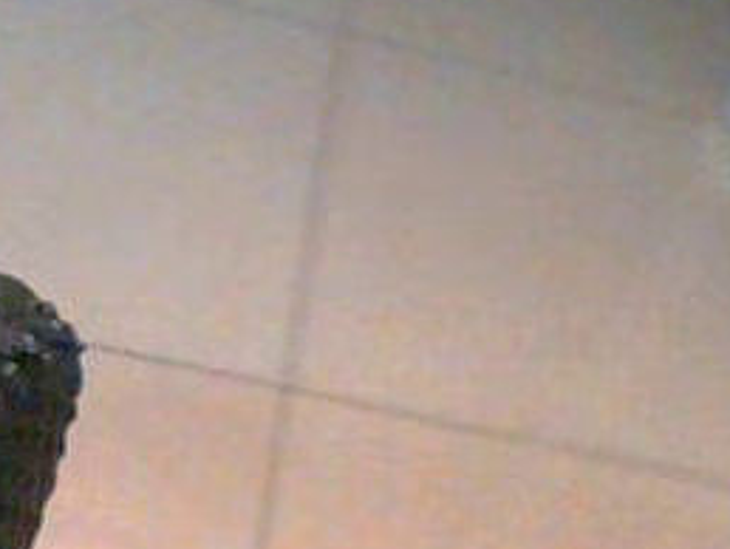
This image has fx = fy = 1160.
depth reading for the point at (318, 386):
1017 millimetres.
depth reading for the point at (618, 502):
1026 millimetres.
depth reading for the point at (527, 493):
1008 millimetres.
depth reading for the point at (329, 157):
1196 millimetres.
depth reading for the point at (340, 510):
956 millimetres.
depth reading for the point at (193, 496):
930 millimetres.
